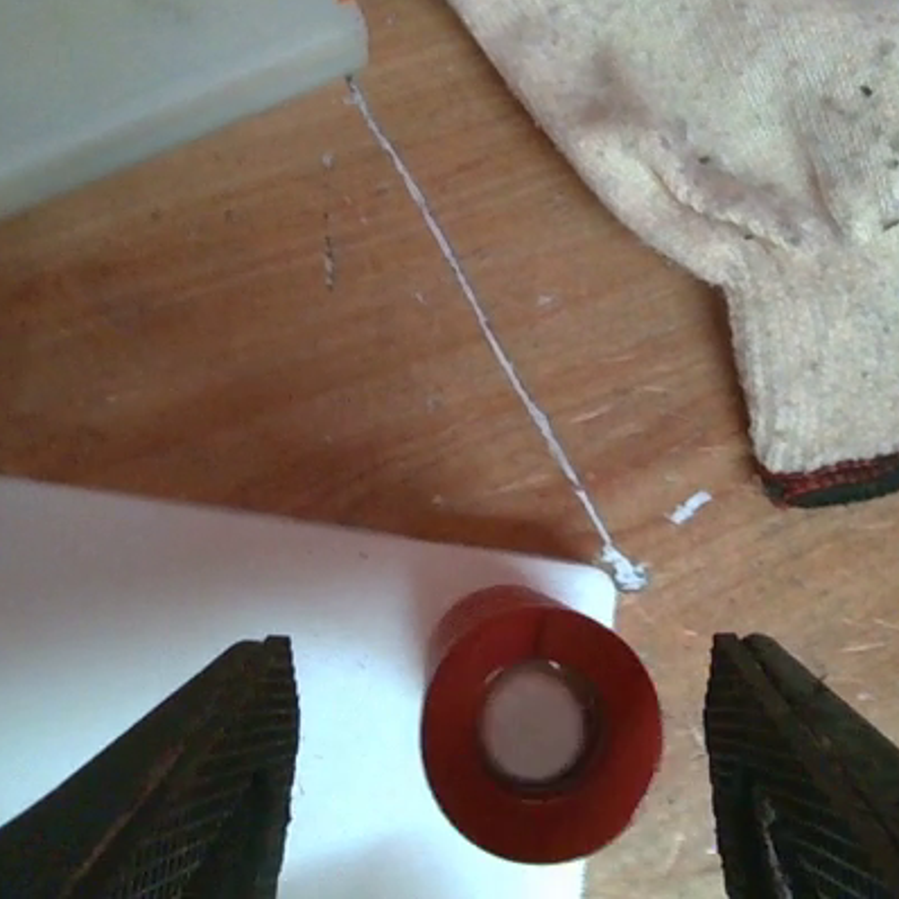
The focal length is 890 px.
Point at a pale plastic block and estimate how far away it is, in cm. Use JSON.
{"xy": [95, 30], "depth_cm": 17.9}
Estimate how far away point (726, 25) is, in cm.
19.2
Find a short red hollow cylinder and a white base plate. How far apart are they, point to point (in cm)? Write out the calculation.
Short red hollow cylinder: pixel (538, 721), depth ~ 10.7 cm
White base plate: pixel (95, 717), depth ~ 15.8 cm
Gap across the image ~ 8.0 cm
Depth gap = 15.8 - 10.7 = 5.1 cm
Total distance = sqrt(gap across the image**2 + depth gap**2) = sqrt(8.0**2 + 5.1**2) = 9.5 cm
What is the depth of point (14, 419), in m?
0.182
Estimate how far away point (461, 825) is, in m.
0.103
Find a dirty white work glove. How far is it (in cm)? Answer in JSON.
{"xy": [748, 86], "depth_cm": 19.3}
